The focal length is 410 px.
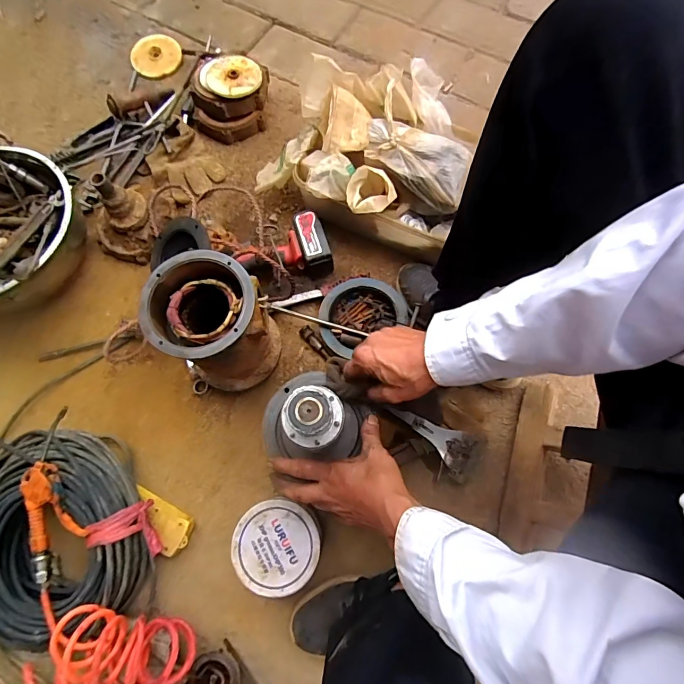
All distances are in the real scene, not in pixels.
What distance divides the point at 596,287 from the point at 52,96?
3.727ft

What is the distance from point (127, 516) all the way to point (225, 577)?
0.563 ft

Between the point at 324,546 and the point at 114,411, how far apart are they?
0.411 meters

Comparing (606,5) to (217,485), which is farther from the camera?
(217,485)

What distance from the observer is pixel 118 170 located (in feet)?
2.739

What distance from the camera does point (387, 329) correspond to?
1.509 feet

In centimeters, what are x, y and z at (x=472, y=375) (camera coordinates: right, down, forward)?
(12.5, 3.2, 39.4)

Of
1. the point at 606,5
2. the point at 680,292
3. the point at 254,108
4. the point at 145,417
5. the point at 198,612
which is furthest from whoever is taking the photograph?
the point at 254,108

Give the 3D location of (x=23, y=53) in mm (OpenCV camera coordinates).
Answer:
(-727, -658, 937)

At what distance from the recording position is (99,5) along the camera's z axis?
3.233 ft

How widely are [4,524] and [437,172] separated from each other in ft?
2.701

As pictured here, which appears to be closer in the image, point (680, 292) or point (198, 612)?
point (680, 292)

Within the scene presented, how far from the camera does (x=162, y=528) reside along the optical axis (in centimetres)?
61.2

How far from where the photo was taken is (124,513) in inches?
22.27

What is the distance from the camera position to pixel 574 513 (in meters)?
0.581

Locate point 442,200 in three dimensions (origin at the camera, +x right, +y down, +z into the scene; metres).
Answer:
(0.164, -0.232, 0.674)

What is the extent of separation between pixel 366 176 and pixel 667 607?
0.611 m

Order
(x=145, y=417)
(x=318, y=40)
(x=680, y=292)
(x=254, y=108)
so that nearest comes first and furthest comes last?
(x=680, y=292), (x=145, y=417), (x=254, y=108), (x=318, y=40)

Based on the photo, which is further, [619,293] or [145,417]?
[145,417]

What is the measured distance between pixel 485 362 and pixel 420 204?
40.3 centimetres

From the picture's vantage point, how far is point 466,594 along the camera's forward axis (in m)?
0.301

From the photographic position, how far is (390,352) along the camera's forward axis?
43.1cm

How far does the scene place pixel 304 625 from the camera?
54.3 cm
